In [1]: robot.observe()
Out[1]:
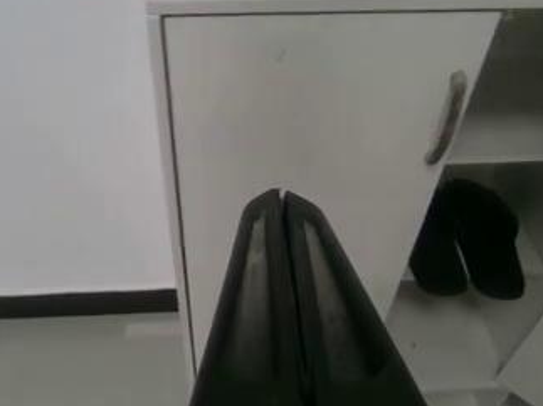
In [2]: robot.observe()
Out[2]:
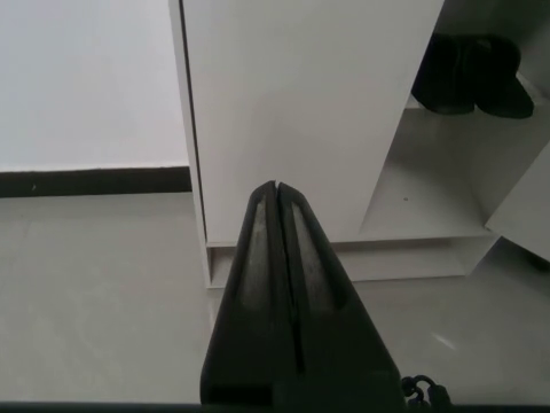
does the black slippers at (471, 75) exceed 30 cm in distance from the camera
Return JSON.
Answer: {"value": true}
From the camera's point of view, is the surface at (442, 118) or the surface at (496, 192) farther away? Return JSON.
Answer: {"value": "surface at (442, 118)"}
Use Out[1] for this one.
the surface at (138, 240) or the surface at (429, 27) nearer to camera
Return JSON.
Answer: {"value": "surface at (429, 27)"}
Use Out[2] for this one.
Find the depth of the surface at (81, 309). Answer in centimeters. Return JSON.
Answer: {"value_cm": 63.2}
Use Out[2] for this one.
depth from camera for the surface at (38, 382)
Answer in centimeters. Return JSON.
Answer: {"value_cm": 54.8}
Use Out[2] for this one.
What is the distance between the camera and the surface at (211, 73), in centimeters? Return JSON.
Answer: {"value_cm": 36.4}
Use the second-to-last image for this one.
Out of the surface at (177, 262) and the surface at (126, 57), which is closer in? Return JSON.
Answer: {"value": "surface at (177, 262)"}
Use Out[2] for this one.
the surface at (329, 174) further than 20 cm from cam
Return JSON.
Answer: {"value": true}
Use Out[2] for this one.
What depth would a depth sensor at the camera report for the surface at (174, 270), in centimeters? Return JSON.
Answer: {"value_cm": 69.9}
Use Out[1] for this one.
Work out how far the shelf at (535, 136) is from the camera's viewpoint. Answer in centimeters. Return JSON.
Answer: {"value_cm": 61.5}
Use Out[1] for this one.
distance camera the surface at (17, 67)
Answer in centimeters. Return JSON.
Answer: {"value_cm": 67.7}
